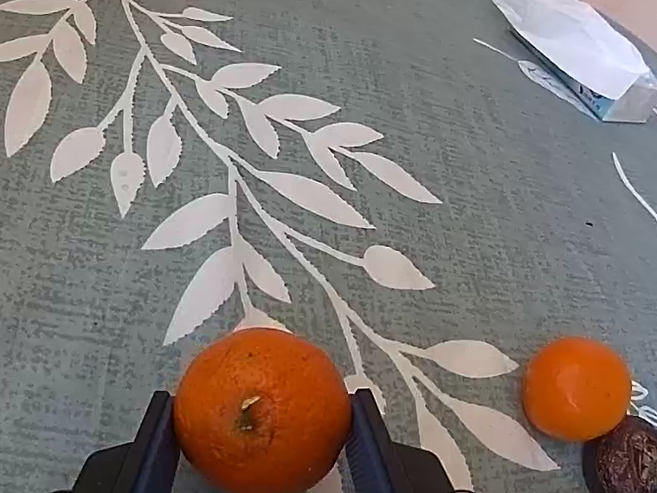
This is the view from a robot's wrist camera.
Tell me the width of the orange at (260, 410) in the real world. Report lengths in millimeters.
Approximately 36 millimeters
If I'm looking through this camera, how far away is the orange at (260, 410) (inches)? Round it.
Approximately 4 inches
